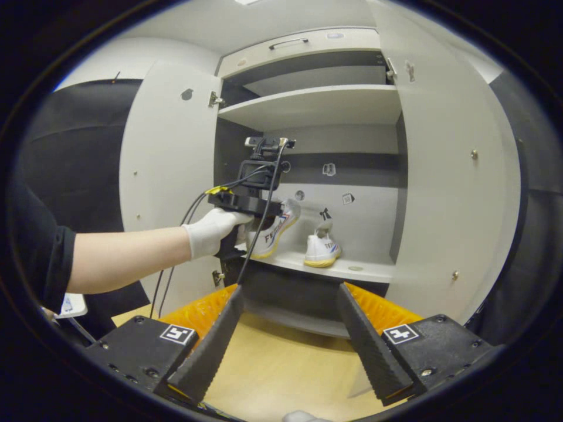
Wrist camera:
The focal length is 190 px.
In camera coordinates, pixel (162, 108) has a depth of 30 centimeters.
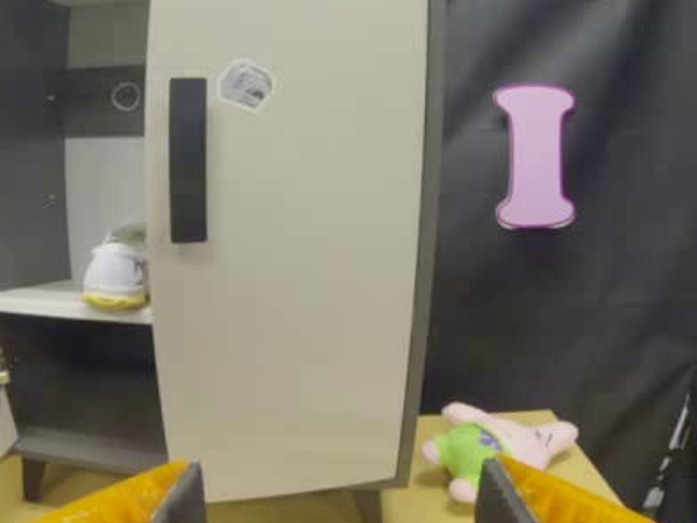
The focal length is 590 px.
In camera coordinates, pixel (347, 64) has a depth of 48 centimeters.
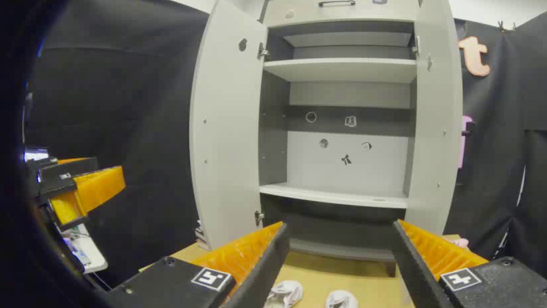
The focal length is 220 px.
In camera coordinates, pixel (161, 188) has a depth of 112 centimeters.
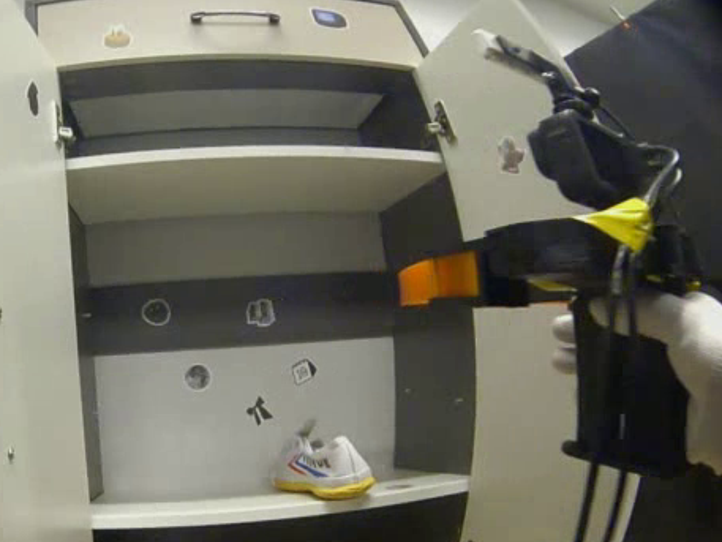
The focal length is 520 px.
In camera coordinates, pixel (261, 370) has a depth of 72 centimeters.
